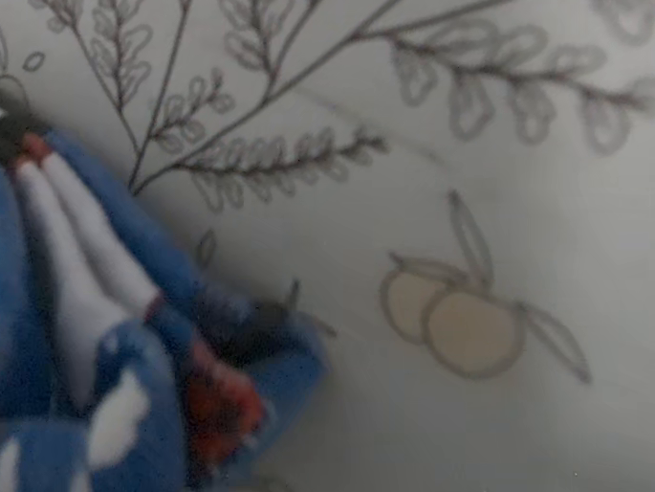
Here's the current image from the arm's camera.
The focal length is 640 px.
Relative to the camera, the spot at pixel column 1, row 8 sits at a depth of 86 millimeters.
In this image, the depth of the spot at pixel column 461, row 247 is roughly 74 millimeters.
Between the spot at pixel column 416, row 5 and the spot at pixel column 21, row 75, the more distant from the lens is the spot at pixel column 21, row 75.
